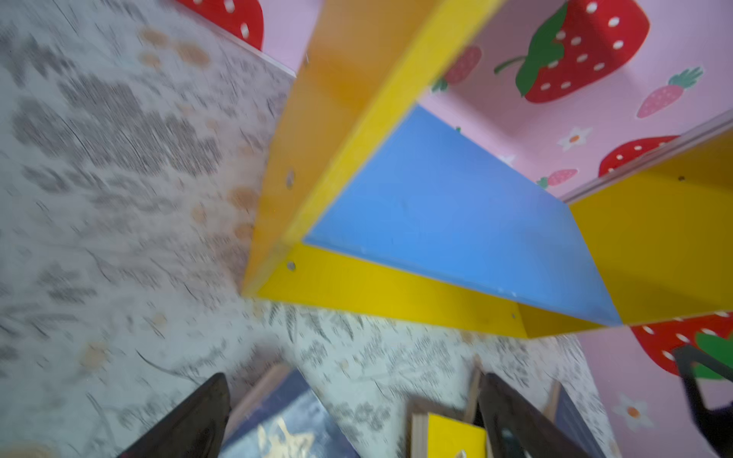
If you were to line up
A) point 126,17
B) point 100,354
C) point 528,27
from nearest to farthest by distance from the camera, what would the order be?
point 100,354 → point 126,17 → point 528,27

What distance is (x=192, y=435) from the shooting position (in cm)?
7.1

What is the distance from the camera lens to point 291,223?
141mm

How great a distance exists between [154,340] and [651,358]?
87.0cm

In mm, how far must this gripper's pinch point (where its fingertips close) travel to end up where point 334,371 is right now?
196

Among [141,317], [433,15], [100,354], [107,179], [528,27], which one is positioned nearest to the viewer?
[433,15]

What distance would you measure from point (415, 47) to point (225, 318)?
0.25 metres

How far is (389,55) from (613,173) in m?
0.88

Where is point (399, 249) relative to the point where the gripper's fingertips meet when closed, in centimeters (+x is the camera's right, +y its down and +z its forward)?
(3.1, -4.5, 8.7)

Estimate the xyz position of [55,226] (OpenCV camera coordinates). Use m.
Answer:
(-0.236, -0.011, 0.200)

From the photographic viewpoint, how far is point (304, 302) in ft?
0.89

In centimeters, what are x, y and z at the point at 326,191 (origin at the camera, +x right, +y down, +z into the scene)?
(-1.4, -2.1, 11.7)

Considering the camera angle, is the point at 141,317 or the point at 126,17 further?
the point at 126,17

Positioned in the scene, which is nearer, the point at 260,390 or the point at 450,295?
the point at 260,390

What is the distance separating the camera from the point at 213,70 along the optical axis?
1.114ft

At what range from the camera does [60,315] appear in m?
0.18

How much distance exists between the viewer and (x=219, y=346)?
0.23 m

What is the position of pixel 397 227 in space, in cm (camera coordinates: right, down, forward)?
(3.1, -0.9, 19.0)

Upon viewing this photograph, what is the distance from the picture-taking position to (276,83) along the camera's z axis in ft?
1.30

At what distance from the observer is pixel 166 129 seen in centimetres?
27.5

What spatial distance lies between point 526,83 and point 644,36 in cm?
16.4

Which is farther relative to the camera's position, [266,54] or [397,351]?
[266,54]

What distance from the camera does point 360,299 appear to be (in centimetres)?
30.8

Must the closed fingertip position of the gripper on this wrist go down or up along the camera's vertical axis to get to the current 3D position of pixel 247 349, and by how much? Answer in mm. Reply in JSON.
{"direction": "down", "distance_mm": 43}

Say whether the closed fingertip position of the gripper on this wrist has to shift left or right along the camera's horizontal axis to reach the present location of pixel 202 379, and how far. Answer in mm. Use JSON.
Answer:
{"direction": "left", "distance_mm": 127}

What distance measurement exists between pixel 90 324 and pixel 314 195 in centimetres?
20.6

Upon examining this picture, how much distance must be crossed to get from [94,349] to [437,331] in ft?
1.20
